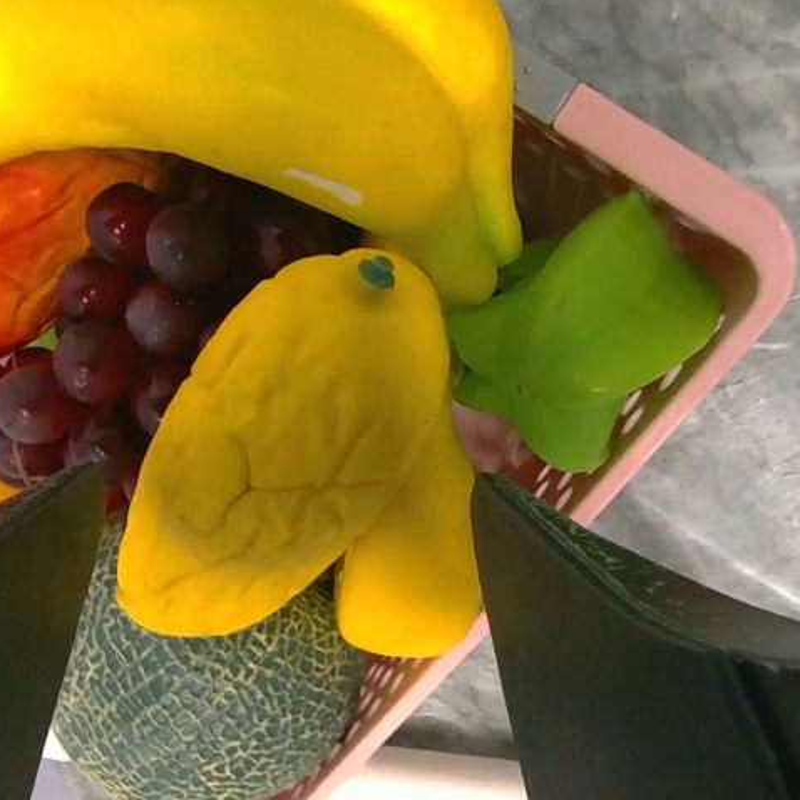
1. If the photo were read like a map with north at the top, which of the netted melon seen at (x=210, y=700) or the wrinkled yellow fruit seen at (x=295, y=432) would be further north?
the wrinkled yellow fruit
2. If you kept only the pixel columns with index below width / 2, would the part of the pink basket seen at (x=695, y=223) still be visible?
no
